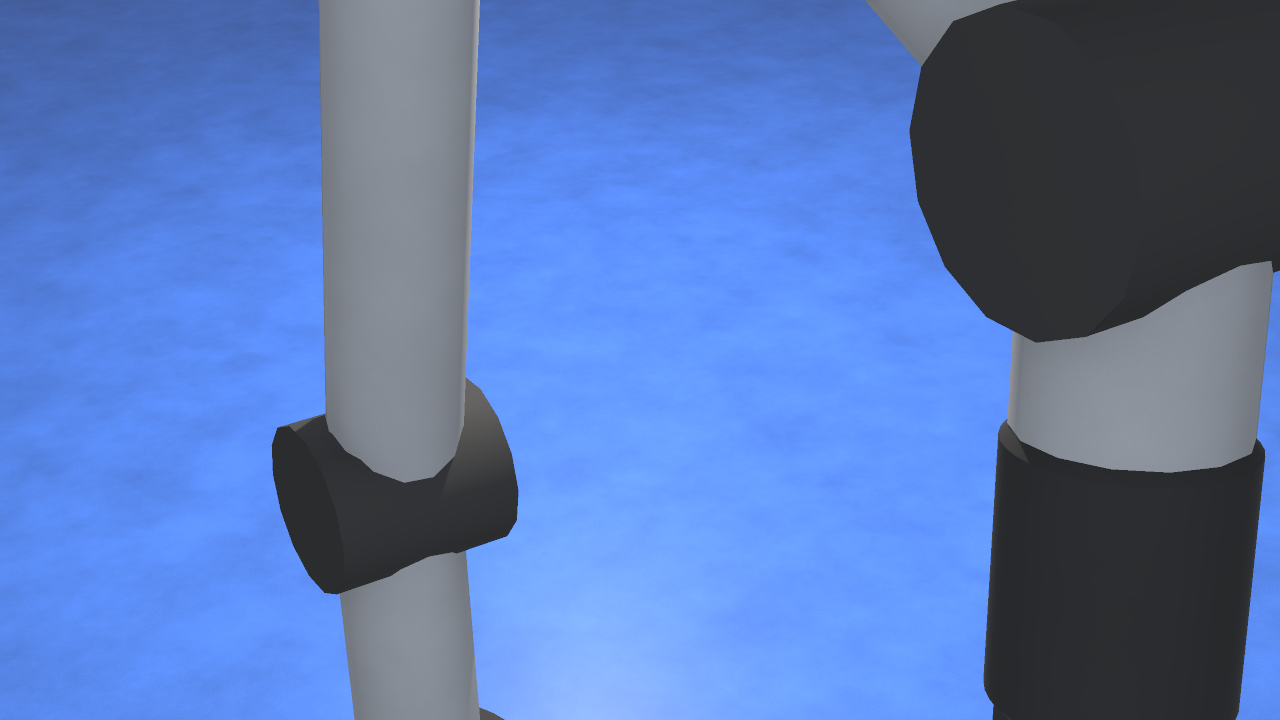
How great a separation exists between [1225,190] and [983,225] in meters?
0.056

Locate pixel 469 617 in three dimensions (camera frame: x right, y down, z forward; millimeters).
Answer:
(-76, 114, 879)

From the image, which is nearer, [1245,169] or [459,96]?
[1245,169]

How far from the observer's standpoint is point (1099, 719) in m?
0.461

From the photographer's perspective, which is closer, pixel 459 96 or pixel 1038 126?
pixel 1038 126

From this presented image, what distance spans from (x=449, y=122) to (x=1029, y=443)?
32.5cm

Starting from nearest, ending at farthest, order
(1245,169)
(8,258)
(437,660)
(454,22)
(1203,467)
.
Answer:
(1245,169) → (1203,467) → (454,22) → (437,660) → (8,258)

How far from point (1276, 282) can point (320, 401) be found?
2.266 ft

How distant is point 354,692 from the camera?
887 millimetres

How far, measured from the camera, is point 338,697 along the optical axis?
1.023 metres

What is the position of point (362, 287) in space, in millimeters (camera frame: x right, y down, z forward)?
(-106, -28, 759)

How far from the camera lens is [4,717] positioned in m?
1.017

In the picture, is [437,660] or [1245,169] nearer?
[1245,169]

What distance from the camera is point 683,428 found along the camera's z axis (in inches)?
49.99

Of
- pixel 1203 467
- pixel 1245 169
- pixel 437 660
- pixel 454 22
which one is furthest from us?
pixel 437 660

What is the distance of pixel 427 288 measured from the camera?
76.2 cm

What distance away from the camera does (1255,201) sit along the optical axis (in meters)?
0.418

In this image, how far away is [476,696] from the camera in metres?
0.899

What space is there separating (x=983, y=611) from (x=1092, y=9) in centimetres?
69.8

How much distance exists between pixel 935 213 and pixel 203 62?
1626mm

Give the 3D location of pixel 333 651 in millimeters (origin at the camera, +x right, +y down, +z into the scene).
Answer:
(-164, 156, 1060)

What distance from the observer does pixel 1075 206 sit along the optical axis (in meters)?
0.417

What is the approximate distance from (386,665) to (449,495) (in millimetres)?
90
